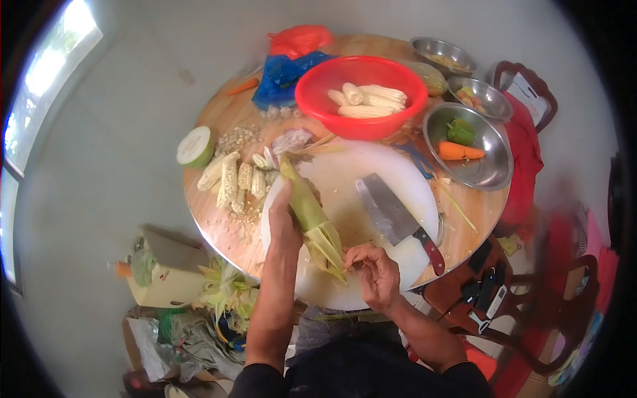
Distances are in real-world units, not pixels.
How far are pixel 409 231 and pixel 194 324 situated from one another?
1121 mm

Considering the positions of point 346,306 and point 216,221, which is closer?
point 346,306

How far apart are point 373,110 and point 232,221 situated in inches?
19.57

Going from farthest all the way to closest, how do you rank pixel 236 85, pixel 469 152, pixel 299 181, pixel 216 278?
pixel 216 278 > pixel 236 85 > pixel 469 152 > pixel 299 181

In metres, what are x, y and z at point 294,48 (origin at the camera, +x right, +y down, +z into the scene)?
(-0.092, -0.807, 0.838)

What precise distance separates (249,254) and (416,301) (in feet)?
3.174

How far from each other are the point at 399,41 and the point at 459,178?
77.4cm

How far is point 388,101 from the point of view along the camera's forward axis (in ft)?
1.601

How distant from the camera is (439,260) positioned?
354mm

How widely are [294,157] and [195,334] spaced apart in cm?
107.1

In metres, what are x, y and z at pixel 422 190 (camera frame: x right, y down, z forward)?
(0.268, -0.030, 0.440)

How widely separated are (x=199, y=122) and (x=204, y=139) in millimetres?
307

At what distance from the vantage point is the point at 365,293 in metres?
0.289

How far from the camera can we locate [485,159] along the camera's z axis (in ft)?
1.478

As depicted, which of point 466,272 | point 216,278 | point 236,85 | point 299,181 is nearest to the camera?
point 299,181

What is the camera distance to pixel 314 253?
1.189 ft

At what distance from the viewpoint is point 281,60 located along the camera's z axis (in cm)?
65.6

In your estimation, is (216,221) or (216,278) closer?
(216,221)

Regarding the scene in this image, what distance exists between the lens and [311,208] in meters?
0.364

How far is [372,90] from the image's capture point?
54.8cm

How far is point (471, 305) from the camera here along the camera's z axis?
548 millimetres

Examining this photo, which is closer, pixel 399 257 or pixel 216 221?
pixel 399 257

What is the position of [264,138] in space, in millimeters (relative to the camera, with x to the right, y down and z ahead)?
(-155, -212, 638)
